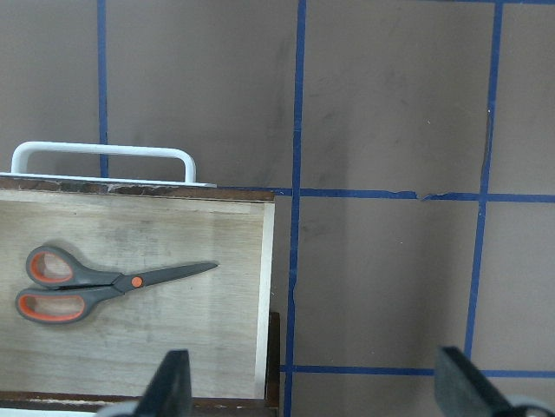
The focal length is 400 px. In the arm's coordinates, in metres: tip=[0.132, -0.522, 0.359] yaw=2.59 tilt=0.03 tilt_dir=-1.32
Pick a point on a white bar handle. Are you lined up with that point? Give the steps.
White bar handle: pixel (26, 149)
Going straight down, the gripper lands at: (294, 232)
Gap right in the image: about -0.246 m
Gap up in the image: about 0.101 m
Image right, in the arm's axes = (cos(yaw), sin(yaw)) = (cos(2.59), sin(2.59)) = (-0.852, 0.524)
Image up, in the arm's axes = (-sin(yaw), cos(yaw)) = (-0.524, -0.852)
Move = gap right * image right + gap up * image up = -0.246 * (-0.852, 0.524) + 0.101 * (-0.524, -0.852) = (0.157, -0.215) m
Target = tip + move = (0.132, -0.522) + (0.157, -0.215) = (0.289, -0.737) m
Distance to move = sqrt(0.157^2 + (-0.215)^2) = 0.266 m
Lined up (within 0.02 m)? 0.266 >= 0.02, so no
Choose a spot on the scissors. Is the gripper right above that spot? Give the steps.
Scissors: pixel (78, 287)
Going straight down, the gripper lands at: (294, 232)
Gap right in the image: about -0.214 m
Gap up in the image: about -0.032 m
Image right, in the arm's axes = (cos(yaw), sin(yaw)) = (cos(2.59), sin(2.59)) = (-0.852, 0.524)
Image up, in the arm's axes = (-sin(yaw), cos(yaw)) = (-0.524, -0.852)
Move = gap right * image right + gap up * image up = -0.214 * (-0.852, 0.524) + (-0.032) * (-0.524, -0.852) = (0.199, -0.085) m
Target = tip + move = (0.132, -0.522) + (0.199, -0.085) = (0.331, -0.607) m
Distance to move = sqrt(0.199^2 + (-0.085)^2) = 0.216 m
Lined up (within 0.02 m)? 0.216 >= 0.02, so no
